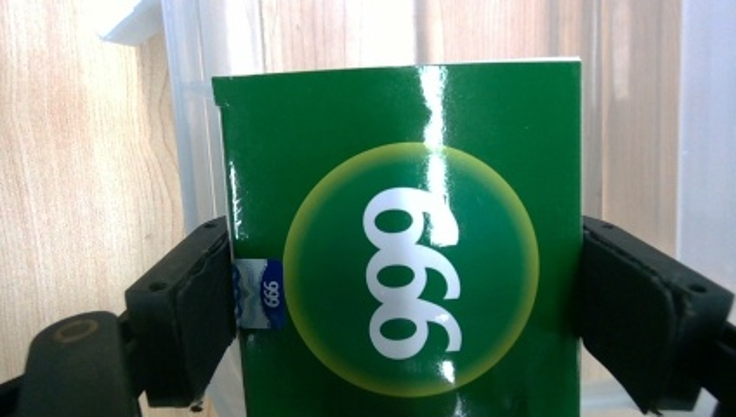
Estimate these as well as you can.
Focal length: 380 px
Along the viewing direction, how far away is point (386, 139)? Measure in millimeters. Answer: 72 mm
Please tell me whether point (28, 275) or point (530, 395) is farther from the camera. Answer: point (28, 275)
Estimate the camera's range to point (598, 348). Measure in millimeters. Answer: 74 mm
Estimate depth: point (302, 54). Measure in millimeters. Answer: 185 mm
For this image, determine the depth of point (101, 320). Measure in millimeters. Answer: 63 mm
What's the camera depth reading for point (474, 145)? Measure in millimeters. Answer: 72 mm
What is the distance between point (474, 145) and point (101, 320), measured point to point? Measure in millimeters. Answer: 73 mm
